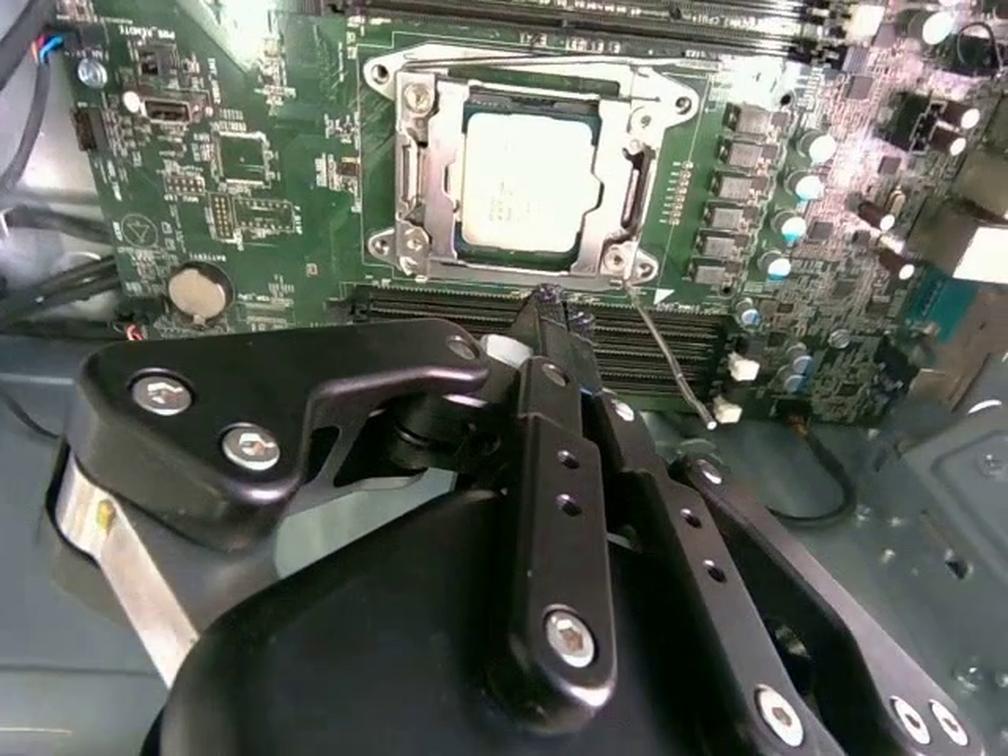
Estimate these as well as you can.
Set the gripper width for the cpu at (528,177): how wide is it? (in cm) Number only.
4.4

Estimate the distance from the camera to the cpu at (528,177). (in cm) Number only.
19.8

